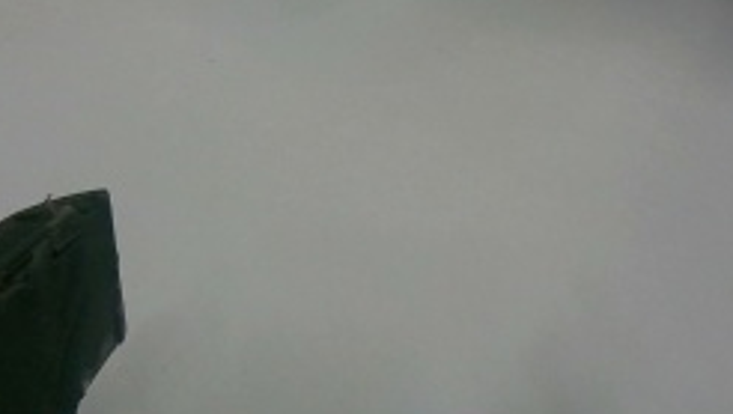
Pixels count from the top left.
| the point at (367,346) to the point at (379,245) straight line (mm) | 34 |
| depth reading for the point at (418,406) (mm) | 153 |
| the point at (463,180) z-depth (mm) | 208 |
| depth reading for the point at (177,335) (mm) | 162 |
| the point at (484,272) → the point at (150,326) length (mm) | 90 |
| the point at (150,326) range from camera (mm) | 163 |
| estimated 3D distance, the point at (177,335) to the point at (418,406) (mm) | 62 |
